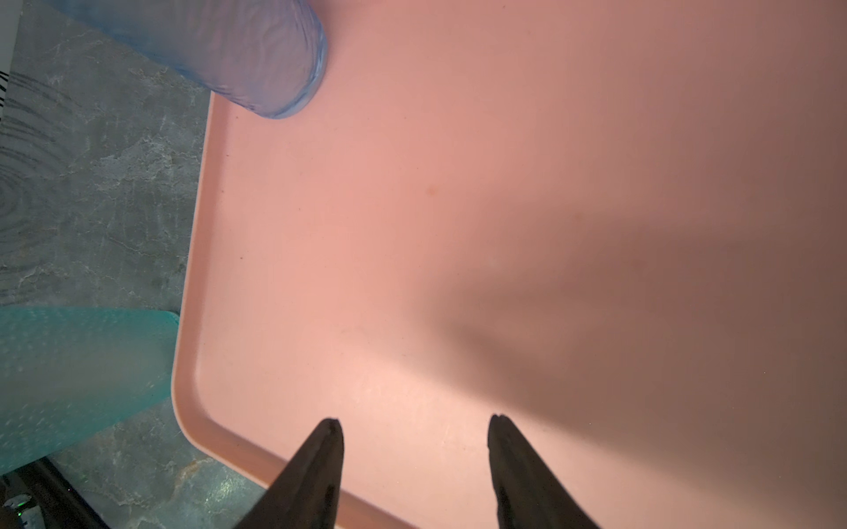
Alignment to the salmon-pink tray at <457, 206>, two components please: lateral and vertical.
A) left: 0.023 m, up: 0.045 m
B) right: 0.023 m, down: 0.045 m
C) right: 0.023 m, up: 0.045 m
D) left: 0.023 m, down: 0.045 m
C)
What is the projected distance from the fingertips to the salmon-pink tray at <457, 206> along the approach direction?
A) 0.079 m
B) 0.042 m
A)
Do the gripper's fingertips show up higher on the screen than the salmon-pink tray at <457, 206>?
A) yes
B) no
B)
